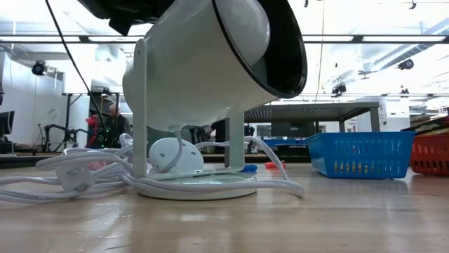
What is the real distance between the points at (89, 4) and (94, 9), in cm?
1.3
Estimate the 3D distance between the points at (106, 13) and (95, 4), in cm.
2.8
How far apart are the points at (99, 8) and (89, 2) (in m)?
0.02
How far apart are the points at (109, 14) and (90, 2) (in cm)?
4.1
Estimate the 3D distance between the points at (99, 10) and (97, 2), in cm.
2.1
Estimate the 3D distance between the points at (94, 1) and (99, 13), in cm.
3.3
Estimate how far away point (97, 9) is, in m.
0.41
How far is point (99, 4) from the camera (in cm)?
39.4
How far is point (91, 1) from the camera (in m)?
0.38
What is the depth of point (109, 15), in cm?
42.8
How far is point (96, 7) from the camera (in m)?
0.40
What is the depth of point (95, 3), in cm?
38.9
